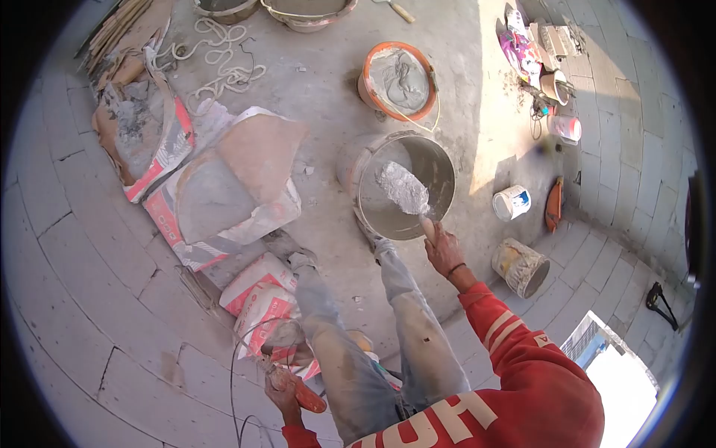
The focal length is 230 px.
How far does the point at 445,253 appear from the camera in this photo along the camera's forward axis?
49.3 cm

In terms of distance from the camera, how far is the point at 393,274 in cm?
78.3

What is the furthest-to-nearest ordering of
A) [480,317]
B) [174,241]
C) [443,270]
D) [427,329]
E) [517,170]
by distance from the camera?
[517,170] → [174,241] → [427,329] → [443,270] → [480,317]

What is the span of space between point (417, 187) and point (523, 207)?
94.6 cm

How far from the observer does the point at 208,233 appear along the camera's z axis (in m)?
0.76

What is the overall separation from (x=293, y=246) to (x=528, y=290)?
1.56 metres

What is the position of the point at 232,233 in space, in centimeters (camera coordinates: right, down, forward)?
(-44.3, 2.2, 76.3)

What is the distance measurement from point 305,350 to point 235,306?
0.37 m

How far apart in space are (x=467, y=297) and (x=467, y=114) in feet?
3.01

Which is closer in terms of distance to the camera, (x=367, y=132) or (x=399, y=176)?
(x=399, y=176)

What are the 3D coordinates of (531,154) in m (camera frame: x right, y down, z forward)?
(1.194, -0.493, 1.134)

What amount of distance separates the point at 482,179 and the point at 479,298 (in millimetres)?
936

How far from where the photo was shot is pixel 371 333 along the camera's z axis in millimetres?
1373

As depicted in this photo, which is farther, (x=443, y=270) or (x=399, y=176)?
(x=399, y=176)

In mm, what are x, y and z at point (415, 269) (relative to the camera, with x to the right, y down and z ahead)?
(347, 231, 1233)

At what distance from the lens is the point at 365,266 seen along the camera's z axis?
3.688 feet

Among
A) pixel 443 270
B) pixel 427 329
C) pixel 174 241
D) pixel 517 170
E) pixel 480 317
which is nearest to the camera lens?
pixel 480 317

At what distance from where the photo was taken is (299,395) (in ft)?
1.41

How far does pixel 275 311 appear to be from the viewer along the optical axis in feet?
2.72

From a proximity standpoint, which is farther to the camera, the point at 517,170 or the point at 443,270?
the point at 517,170

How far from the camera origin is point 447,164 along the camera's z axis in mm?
611

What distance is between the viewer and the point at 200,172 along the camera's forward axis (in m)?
0.65

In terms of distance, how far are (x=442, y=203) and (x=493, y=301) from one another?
0.36 meters
